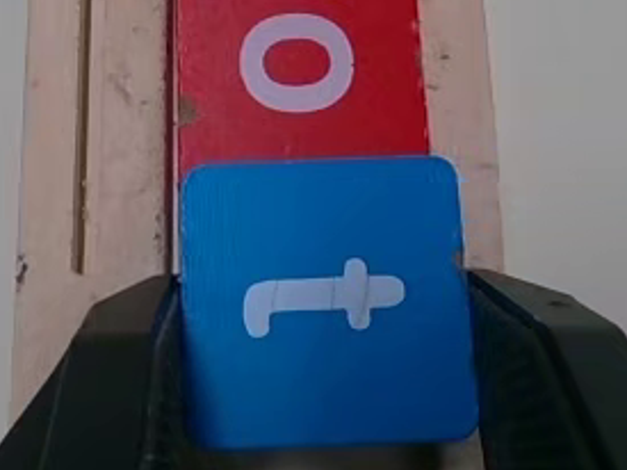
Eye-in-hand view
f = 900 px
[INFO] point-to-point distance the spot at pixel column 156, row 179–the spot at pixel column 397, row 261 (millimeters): 36
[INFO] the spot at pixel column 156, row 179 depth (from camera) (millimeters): 114
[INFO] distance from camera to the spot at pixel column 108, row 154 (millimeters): 114
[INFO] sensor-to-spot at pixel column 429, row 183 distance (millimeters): 96
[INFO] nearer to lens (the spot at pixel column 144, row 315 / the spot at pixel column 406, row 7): spot at pixel column 144, row 315
